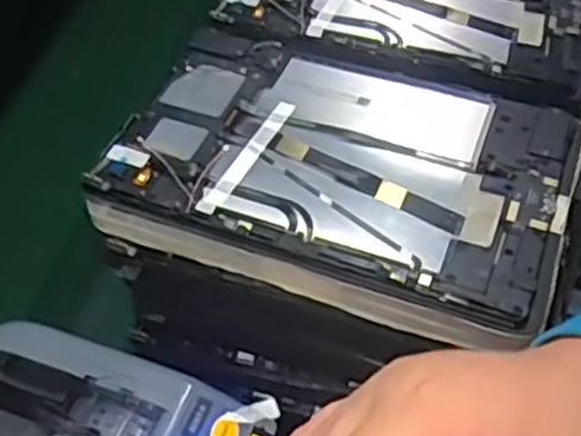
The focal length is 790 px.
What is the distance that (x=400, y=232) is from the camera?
15.75 inches

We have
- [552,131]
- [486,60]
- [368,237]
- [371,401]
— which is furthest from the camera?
[486,60]

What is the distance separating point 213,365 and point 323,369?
7.0 centimetres

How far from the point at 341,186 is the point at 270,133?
57 mm

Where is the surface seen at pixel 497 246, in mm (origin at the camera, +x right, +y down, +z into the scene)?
(101, 14, 389)

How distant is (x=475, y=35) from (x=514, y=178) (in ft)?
0.450

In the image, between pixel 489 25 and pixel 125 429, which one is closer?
pixel 125 429

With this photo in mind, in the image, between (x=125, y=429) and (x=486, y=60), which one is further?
(x=486, y=60)

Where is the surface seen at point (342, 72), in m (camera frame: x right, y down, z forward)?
(0.032, -0.089, 0.480)

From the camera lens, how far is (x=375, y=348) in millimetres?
414

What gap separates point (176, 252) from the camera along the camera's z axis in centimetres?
42.2

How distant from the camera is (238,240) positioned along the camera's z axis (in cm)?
40.0

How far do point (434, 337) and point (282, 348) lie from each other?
4.15 inches

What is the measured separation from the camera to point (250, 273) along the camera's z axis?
411 mm

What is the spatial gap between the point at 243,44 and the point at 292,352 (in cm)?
19.3

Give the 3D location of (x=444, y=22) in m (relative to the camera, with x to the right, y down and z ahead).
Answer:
(0.103, -0.130, 0.518)

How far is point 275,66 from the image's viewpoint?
483 mm

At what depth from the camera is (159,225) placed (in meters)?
0.415

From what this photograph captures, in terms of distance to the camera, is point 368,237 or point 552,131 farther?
point 552,131

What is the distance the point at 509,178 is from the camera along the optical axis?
16.39 inches

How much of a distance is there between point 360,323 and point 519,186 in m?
0.109

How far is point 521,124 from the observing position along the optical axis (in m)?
0.441

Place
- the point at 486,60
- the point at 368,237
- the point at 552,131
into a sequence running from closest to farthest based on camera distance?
1. the point at 368,237
2. the point at 552,131
3. the point at 486,60
